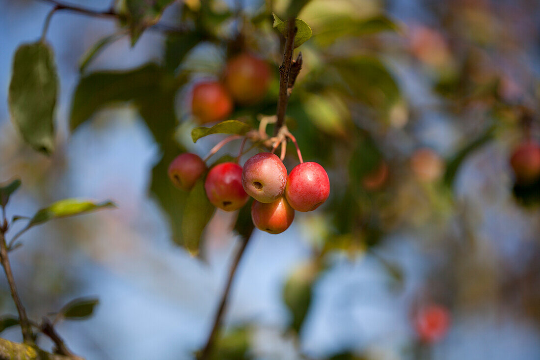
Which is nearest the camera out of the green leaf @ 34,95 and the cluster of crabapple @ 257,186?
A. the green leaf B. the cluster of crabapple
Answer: B. the cluster of crabapple
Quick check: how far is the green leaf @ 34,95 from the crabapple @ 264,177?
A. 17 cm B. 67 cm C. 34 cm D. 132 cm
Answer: A. 17 cm
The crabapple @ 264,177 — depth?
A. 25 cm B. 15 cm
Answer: A. 25 cm
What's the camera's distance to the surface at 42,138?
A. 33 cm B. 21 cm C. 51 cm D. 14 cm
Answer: A. 33 cm
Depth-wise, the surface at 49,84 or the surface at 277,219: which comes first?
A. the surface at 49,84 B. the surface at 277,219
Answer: B. the surface at 277,219
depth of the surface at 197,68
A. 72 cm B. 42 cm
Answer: B. 42 cm
